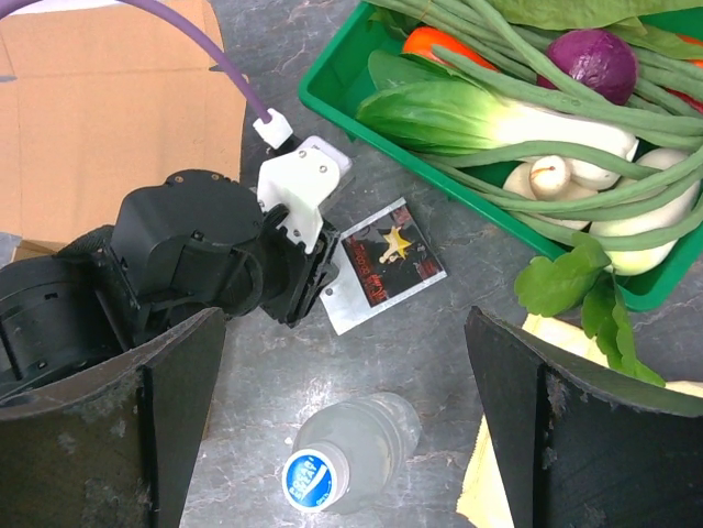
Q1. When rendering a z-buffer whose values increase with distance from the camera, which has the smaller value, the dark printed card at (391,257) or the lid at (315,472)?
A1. the lid

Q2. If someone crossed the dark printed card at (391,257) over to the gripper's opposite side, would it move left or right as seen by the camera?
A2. left

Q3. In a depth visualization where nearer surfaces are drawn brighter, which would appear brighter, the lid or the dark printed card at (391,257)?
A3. the lid

